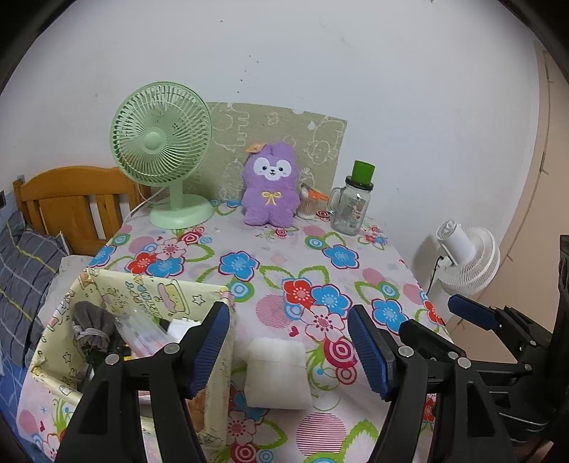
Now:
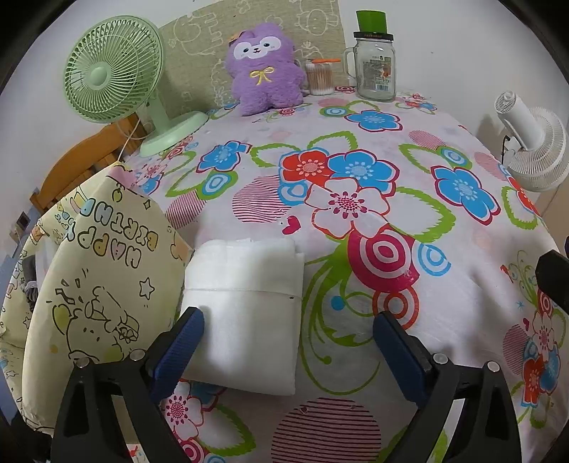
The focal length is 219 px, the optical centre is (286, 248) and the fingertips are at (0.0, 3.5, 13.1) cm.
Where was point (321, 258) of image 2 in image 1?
[311, 350]
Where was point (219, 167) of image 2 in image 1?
[238, 275]
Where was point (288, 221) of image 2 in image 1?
[291, 329]
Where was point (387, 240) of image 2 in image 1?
[342, 344]
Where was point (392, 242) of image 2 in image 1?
[345, 345]
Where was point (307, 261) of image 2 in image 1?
[305, 352]
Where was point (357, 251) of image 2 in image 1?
[328, 349]
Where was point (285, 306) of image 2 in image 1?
[301, 372]
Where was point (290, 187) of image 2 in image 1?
[290, 307]
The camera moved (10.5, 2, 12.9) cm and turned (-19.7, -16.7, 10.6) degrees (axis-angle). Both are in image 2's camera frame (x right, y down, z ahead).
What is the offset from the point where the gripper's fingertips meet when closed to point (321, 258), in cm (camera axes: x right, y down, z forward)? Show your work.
Match in image 1: (311, 350)
Lens distortion: small
Without the rotation = (311, 350) rotated by (19.7, 16.7, -10.6) degrees = (387, 261)
Parallax in x = 387 - 321 = 66 px
Pixels from centre = 387 - 286 = 101 px
Depth = (focal length · move right - pixels from centre · move ahead) / parallax = (219 · 10.5 - 101 · 12.9) / 66 = (2299.5 - 1302.9) / 66 = 996.6 / 66 = 15.1 cm
Right of the camera = (x - centre x) · depth / focal length = (321 - 286) · 15.1 / 219 = 2.4 cm
Down from the camera = (y - centre y) · depth / focal length = (258 - 248) · 15.1 / 219 = 0.7 cm
Offset = (right, down, depth) - fingertips = (2.4, 0.7, 15.1) - (0.0, 3.5, 13.1) = (2.4, -2.8, 2.0) cm
Between the fingers? no
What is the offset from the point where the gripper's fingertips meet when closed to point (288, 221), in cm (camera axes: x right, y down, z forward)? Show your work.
Match in image 1: (291, 329)
Lens distortion: small
Without the rotation = (291, 329) rotated by (19.7, 16.7, -10.6) degrees = (363, 244)
Parallax in x = 363 - 288 = 75 px
Pixels from centre = 363 - 286 = 77 px
Depth = (focal length · move right - pixels from centre · move ahead) / parallax = (219 · 10.5 - 77 · 12.9) / 75 = (2299.5 - 993.3) / 75 = 1306.2 / 75 = 17.4 cm
Right of the camera = (x - centre x) · depth / focal length = (288 - 286) · 17.4 / 219 = 0.2 cm
Down from the camera = (y - centre y) · depth / focal length = (221 - 248) · 17.4 / 219 = -2.1 cm
Offset = (right, down, depth) - fingertips = (0.2, -2.1, 17.4) - (0.0, 3.5, 13.1) = (0.2, -5.6, 4.3) cm
Between the fingers? no
